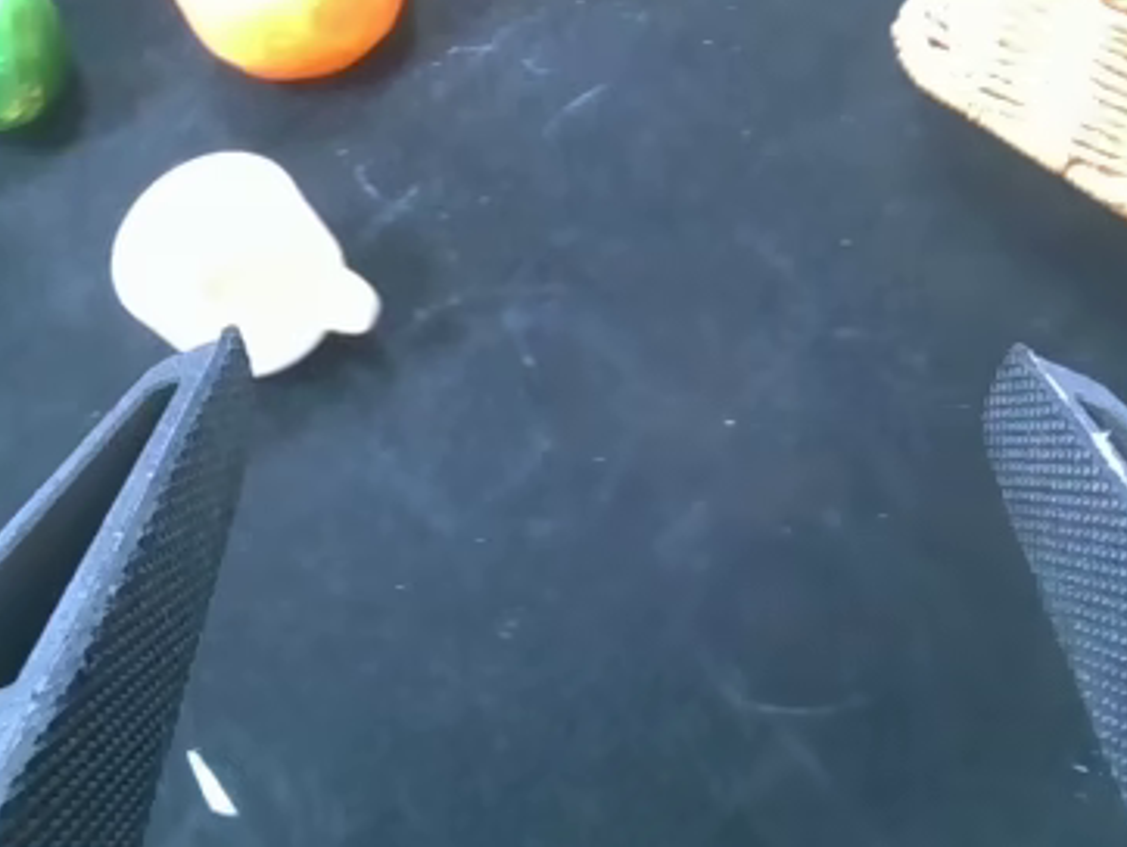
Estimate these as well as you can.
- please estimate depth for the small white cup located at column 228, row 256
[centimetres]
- Around 26.9 centimetres.
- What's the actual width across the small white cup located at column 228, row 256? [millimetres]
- Around 54 millimetres.
